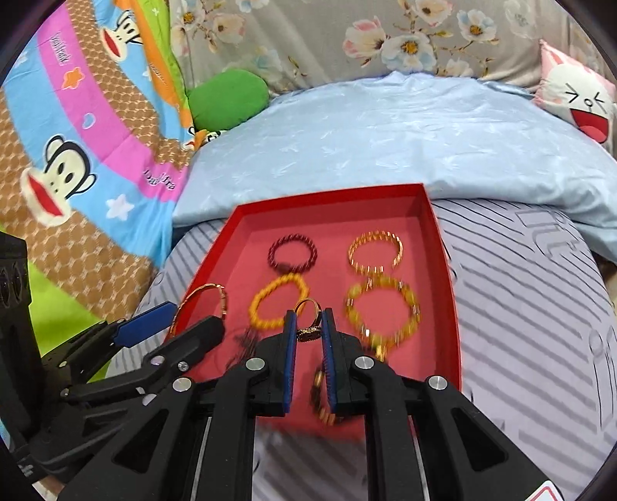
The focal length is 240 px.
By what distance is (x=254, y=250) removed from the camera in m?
0.311

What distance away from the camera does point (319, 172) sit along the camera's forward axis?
1.102ft

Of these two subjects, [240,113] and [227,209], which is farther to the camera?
[240,113]

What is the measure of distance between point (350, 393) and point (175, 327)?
0.194 meters

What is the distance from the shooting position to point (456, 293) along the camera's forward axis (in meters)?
0.189

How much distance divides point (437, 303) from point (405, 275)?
4.7 cm

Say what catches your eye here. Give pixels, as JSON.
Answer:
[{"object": "small gold ring", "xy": [308, 308]}]

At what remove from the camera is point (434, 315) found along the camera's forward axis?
181 mm

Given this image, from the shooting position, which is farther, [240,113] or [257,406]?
[240,113]

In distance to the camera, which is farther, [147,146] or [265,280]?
[147,146]

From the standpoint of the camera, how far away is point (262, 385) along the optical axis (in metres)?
0.071

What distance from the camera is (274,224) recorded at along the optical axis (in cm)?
32.1

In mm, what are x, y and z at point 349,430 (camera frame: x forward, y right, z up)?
(143, 29, -126)

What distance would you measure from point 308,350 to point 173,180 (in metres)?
0.516

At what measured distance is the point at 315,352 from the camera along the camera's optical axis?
196 millimetres

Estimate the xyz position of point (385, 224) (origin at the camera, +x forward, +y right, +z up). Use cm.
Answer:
(27.3, 9.0, 4.2)

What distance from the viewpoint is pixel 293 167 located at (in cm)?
37.0

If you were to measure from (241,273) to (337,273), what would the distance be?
0.396 feet
